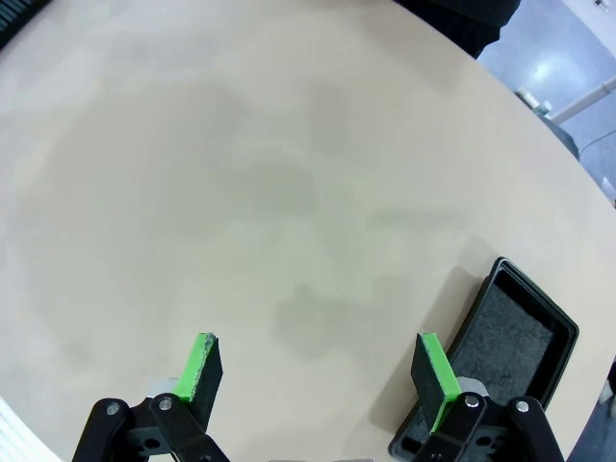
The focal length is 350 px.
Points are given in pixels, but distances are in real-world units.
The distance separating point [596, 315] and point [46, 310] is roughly 0.572 m.
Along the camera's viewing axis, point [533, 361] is 0.272 m out.
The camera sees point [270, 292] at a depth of 0.263 m.
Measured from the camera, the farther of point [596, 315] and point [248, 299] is point [596, 315].
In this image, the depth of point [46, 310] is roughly 0.235 m.
